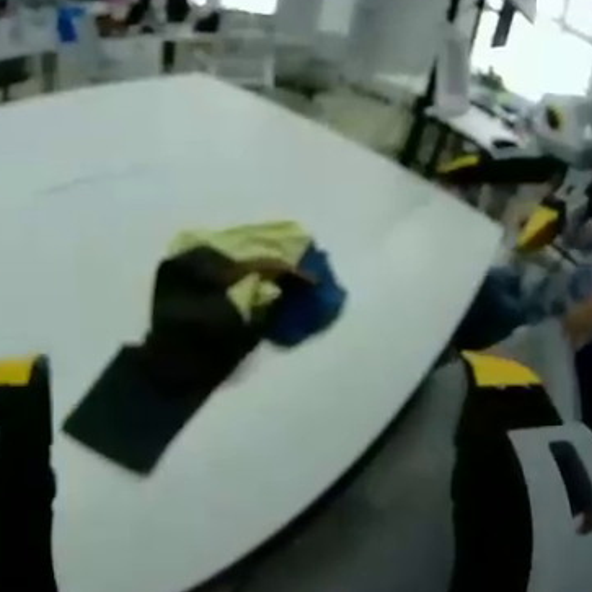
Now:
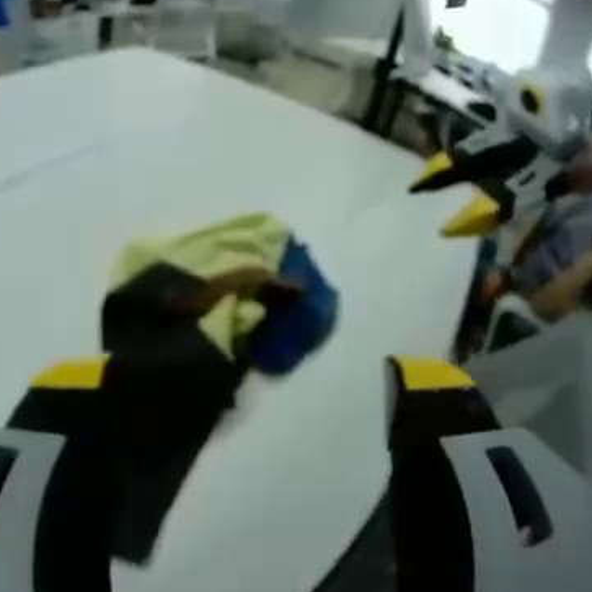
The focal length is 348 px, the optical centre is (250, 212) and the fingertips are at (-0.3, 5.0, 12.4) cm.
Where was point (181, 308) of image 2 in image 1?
[214, 278]
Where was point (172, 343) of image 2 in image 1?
[204, 302]
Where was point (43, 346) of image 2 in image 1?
[88, 324]
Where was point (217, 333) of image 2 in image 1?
[241, 301]
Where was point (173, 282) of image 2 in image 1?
[211, 260]
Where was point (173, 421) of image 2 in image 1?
[196, 365]
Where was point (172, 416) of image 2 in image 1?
[195, 360]
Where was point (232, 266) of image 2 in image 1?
[258, 254]
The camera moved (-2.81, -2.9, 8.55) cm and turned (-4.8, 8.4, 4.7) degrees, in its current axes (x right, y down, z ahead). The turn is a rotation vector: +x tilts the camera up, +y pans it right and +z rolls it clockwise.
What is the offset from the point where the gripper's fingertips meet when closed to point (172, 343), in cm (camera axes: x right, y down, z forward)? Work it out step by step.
In image 1: (204, 302)
Lens distortion: too large to triangulate
Depth by eye ≈ 22.7 cm
Right of the camera ≈ -5.5 cm
Down from the camera ≈ 9.1 cm
From the fingertips = (right, down, depth) - fingertips = (-5.5, 9.1, 22.7) - (-0.3, 5.0, 12.4) = (-5.2, 4.1, 10.3) cm
Between the fingers? no
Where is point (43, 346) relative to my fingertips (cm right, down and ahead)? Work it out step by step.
In image 1: (88, 324)
Lens distortion: too large to triangulate
Depth by eye ≈ 25.1 cm
Right of the camera ≈ -18.3 cm
Down from the camera ≈ 11.8 cm
From the fingertips = (right, down, depth) - fingertips = (-18.3, 11.8, 25.1) - (-0.3, 5.0, 12.4) = (-18.0, 6.8, 12.7) cm
Between the fingers? no
